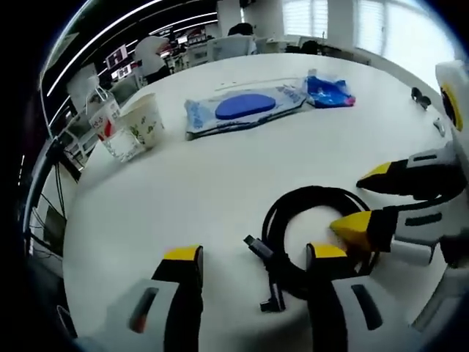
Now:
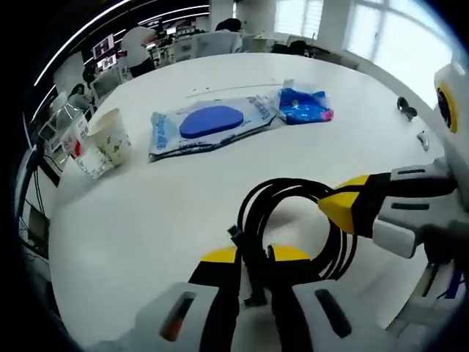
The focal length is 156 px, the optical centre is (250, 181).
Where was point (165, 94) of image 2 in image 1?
[193, 89]
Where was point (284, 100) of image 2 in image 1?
[311, 86]
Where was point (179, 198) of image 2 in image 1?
[221, 168]
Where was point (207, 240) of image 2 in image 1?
[253, 204]
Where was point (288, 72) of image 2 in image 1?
[307, 68]
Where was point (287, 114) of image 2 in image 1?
[315, 98]
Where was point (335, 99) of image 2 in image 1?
[354, 89]
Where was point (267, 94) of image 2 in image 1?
[293, 84]
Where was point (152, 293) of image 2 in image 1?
hidden
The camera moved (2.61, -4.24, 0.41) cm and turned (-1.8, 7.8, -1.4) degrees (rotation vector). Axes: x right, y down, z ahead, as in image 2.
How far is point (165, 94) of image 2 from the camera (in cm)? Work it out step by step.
In image 1: (193, 89)
Lens distortion: too large to triangulate
Estimated depth ≈ 34.4 cm
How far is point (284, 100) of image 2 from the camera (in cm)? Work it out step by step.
In image 1: (311, 86)
Lens distortion: too large to triangulate
Estimated depth ≈ 25.8 cm
